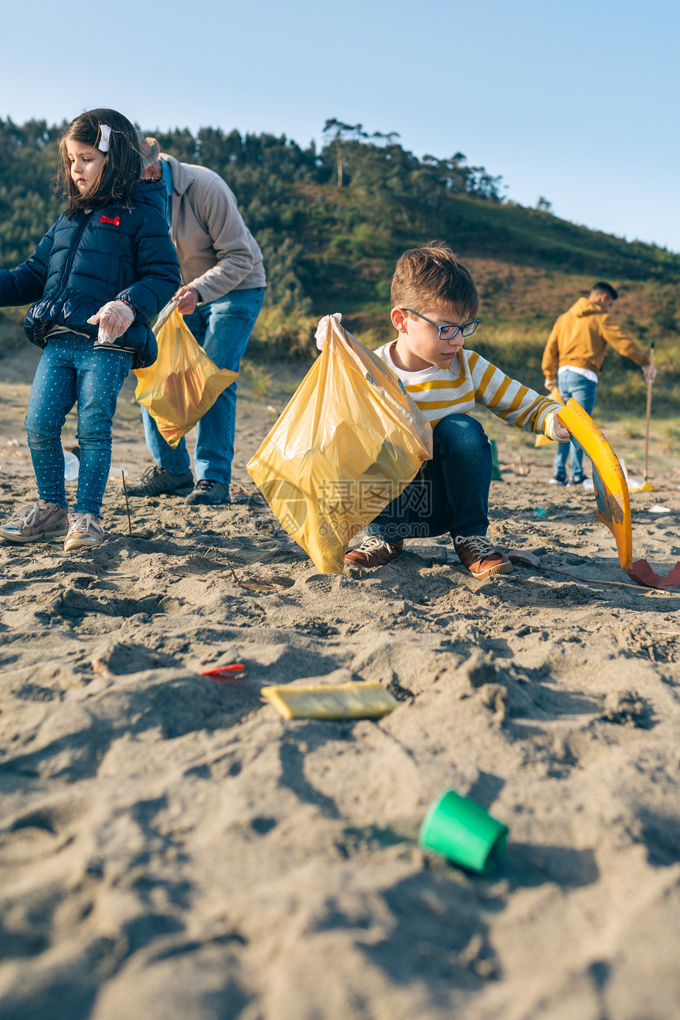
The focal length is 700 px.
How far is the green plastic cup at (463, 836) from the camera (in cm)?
95.3
